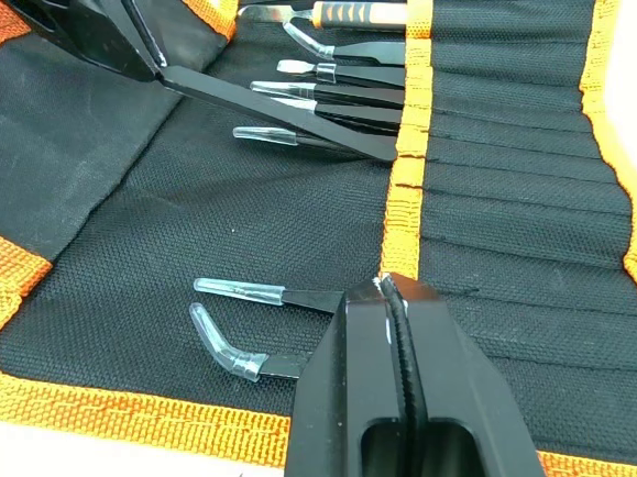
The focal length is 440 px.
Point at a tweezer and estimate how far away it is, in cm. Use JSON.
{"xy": [383, 98], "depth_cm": 16.5}
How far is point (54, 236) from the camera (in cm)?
11.9
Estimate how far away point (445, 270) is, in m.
0.116
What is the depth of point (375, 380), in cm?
6.3
